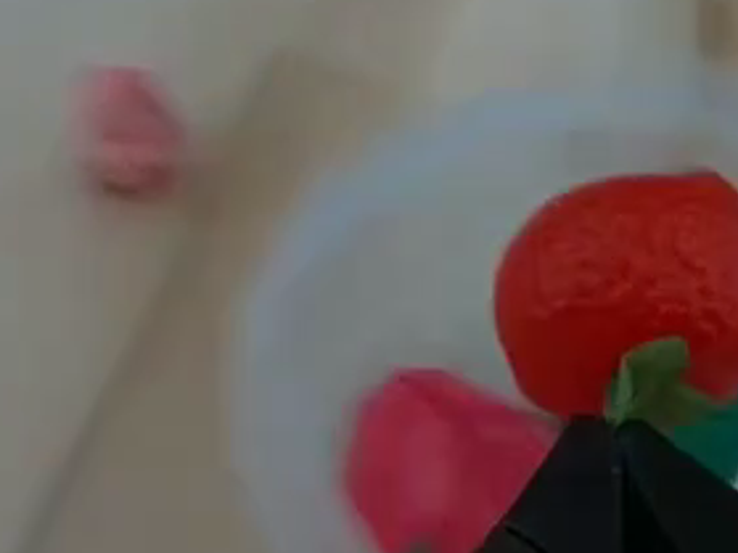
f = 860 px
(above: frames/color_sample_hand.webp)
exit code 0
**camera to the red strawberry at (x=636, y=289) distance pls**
11.3 cm

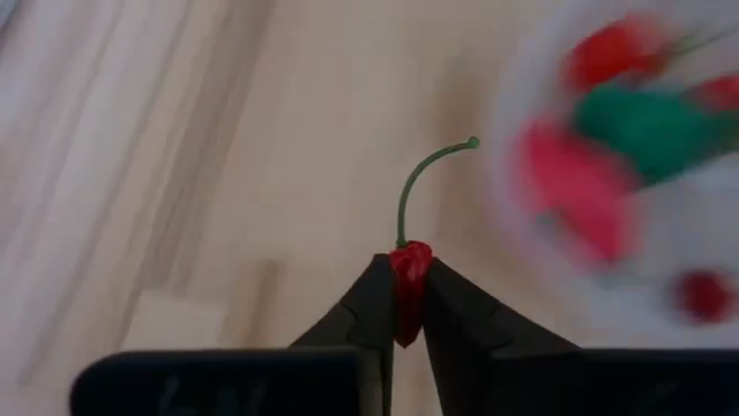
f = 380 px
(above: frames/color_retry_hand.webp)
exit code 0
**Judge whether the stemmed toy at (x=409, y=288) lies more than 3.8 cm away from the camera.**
yes

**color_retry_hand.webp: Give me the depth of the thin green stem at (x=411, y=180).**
19.3 cm

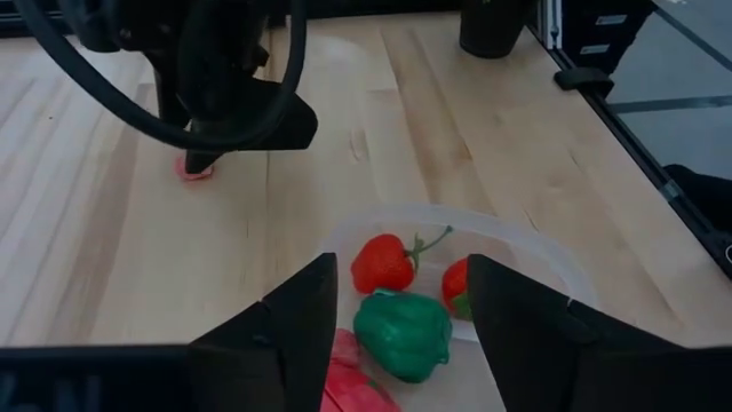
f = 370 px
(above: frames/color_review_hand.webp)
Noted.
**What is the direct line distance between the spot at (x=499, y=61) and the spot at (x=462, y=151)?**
17.5 cm

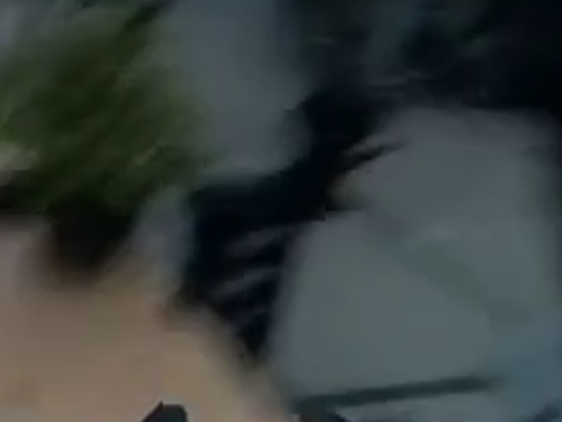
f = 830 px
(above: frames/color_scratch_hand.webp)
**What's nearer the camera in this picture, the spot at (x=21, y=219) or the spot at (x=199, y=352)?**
the spot at (x=199, y=352)

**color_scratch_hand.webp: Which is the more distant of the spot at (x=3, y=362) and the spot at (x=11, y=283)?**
the spot at (x=11, y=283)

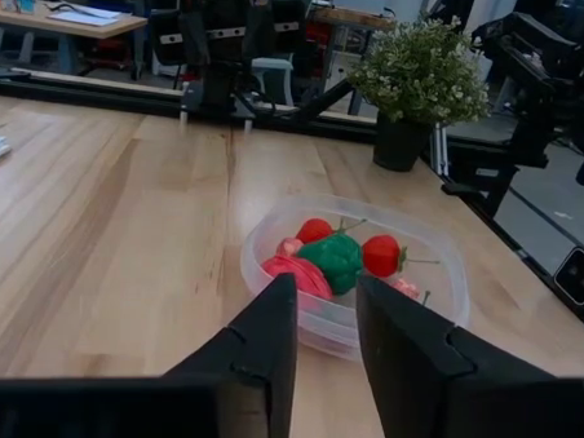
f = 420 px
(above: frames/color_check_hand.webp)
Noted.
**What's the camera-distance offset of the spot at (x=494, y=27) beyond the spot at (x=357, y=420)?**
47.0 cm

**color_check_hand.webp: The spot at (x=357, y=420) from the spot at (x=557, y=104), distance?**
71.6 cm

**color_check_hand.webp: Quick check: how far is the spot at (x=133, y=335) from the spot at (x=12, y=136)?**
40.4 cm

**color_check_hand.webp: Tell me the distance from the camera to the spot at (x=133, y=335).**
28.9 cm

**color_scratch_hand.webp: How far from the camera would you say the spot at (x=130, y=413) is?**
59.2 cm

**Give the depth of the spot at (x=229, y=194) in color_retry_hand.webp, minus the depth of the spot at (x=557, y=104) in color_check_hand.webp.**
-54.8 cm

